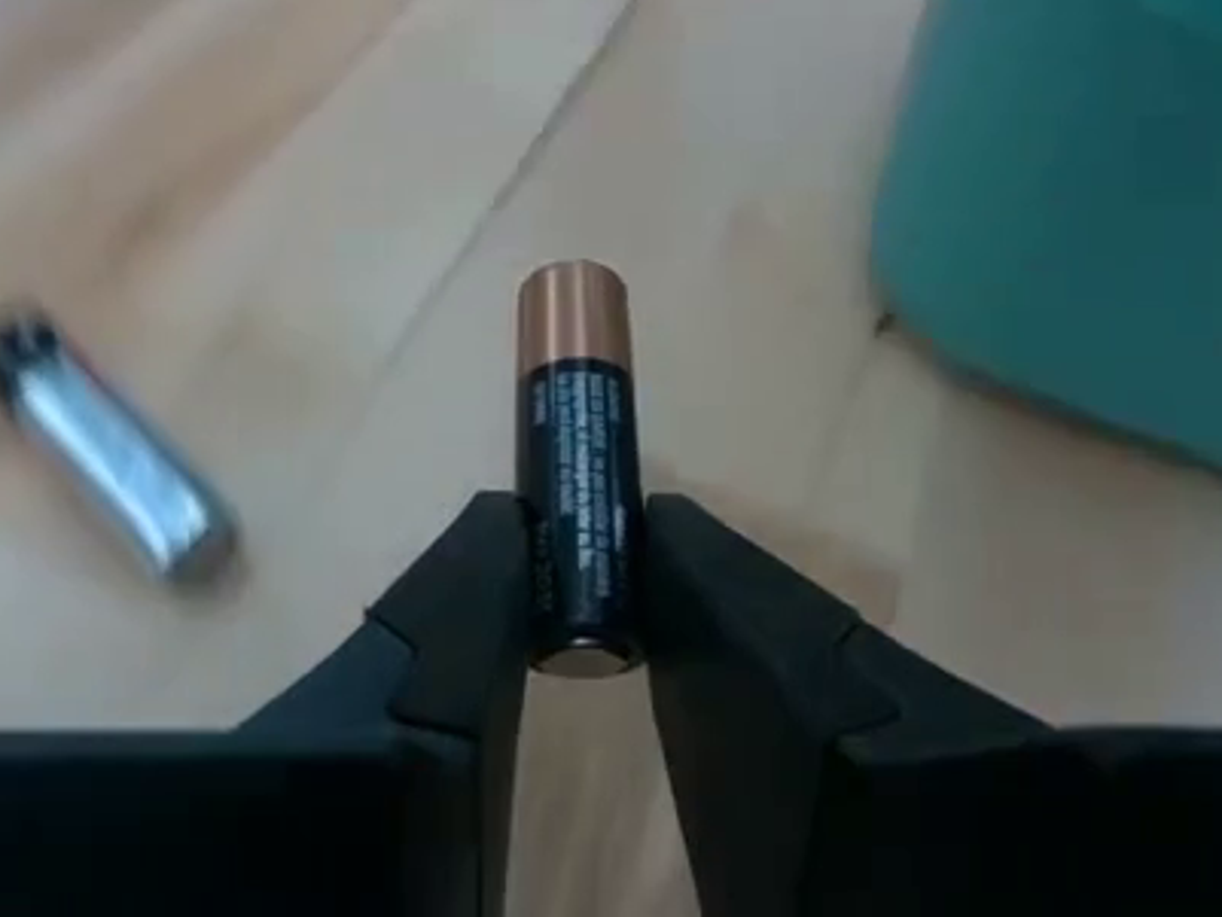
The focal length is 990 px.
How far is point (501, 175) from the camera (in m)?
0.201
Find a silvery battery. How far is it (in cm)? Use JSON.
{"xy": [77, 418], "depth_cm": 14.5}
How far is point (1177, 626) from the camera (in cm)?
15.7
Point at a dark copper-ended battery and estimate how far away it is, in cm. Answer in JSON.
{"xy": [580, 488], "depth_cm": 10.4}
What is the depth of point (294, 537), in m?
0.150
